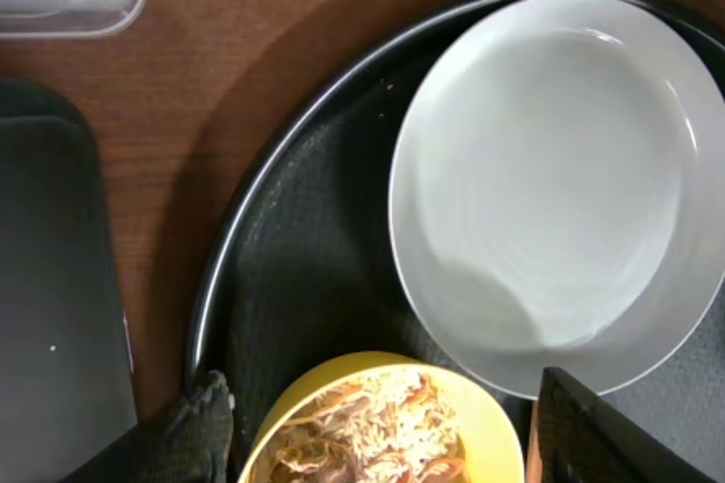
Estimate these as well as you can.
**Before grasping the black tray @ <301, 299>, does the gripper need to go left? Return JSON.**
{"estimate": true}

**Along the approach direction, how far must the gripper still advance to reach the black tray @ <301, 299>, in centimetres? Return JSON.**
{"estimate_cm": 12.5}

